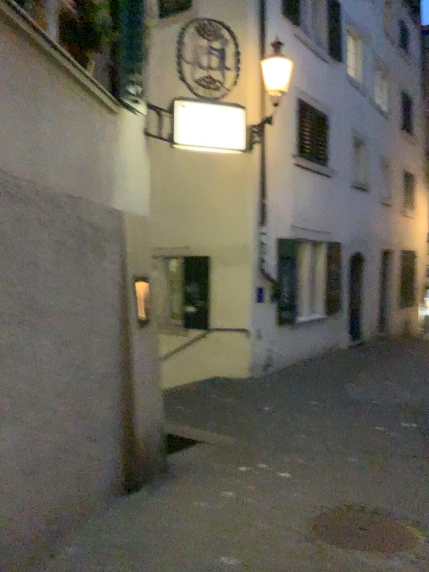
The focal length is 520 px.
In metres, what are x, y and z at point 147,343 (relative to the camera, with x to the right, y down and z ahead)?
(-0.56, 0.49, 4.40)

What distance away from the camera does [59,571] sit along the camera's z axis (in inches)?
103

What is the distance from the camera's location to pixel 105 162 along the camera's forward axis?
3.57 metres

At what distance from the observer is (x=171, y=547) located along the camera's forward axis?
3.06 metres

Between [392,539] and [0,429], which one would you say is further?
[392,539]

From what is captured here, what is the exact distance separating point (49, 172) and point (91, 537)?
212cm

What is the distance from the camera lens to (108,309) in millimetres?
3736

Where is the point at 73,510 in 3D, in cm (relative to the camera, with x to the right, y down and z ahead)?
(-83, 133, 311)

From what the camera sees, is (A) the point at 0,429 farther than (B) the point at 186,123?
No

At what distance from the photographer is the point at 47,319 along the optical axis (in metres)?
2.79

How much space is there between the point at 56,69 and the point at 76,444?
214 cm

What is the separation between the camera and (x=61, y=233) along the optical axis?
9.72ft

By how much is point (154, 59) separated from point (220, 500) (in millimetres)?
3515

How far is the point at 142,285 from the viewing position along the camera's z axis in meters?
4.38

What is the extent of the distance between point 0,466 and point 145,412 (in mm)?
2040

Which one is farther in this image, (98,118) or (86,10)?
(98,118)

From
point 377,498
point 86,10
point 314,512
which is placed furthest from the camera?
point 377,498

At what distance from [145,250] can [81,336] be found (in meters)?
1.55

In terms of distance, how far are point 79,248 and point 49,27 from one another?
1234mm

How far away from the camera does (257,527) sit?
11.3ft

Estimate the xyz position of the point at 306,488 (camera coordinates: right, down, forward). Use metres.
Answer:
(0.78, 1.70, 4.42)

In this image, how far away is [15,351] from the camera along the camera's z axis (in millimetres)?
2421

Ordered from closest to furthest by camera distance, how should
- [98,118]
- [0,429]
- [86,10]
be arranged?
[0,429] < [86,10] < [98,118]
